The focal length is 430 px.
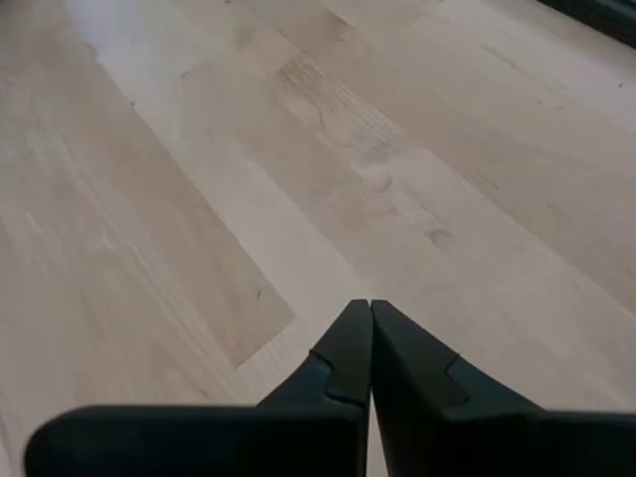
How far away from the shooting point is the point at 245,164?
326 mm

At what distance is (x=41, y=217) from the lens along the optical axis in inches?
13.70

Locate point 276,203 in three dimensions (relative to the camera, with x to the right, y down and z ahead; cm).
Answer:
(-2.9, -2.5, 30.5)

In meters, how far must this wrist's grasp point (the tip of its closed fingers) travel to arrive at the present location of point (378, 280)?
0.157

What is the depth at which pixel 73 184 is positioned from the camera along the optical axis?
35.7 centimetres

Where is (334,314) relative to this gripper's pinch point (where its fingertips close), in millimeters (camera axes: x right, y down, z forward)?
(-4, 27, 151)

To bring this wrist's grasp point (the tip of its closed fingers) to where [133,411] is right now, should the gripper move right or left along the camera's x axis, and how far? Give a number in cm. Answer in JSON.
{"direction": "left", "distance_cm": 2.9}

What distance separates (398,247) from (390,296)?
0.107 feet

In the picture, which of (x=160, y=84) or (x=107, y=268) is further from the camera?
(x=160, y=84)

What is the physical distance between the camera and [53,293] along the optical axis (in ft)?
1.026

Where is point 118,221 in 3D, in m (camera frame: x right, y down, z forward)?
(-0.151, -0.013, 0.329)

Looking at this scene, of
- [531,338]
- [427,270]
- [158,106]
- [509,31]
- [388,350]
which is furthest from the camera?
[158,106]

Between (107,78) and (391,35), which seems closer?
(391,35)

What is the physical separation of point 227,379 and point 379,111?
0.705 feet

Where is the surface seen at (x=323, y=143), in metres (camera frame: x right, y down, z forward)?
(0.005, -0.070, 0.319)

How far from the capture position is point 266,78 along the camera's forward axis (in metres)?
0.361

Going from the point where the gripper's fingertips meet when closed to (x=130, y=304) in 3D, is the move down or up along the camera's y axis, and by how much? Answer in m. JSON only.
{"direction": "down", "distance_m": 0.026}

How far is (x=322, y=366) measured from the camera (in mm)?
68

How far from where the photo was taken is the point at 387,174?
0.969ft

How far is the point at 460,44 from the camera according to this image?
13.08 inches

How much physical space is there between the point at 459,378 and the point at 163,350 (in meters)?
0.247

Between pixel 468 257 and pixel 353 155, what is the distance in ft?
0.360

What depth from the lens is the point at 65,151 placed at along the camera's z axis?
377 millimetres

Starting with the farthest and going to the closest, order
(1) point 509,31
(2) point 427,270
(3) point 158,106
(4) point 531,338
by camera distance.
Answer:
(3) point 158,106 > (1) point 509,31 > (2) point 427,270 > (4) point 531,338

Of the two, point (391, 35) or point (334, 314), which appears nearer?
point (334, 314)

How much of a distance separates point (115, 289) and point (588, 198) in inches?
12.48

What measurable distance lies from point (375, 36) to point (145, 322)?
286 mm
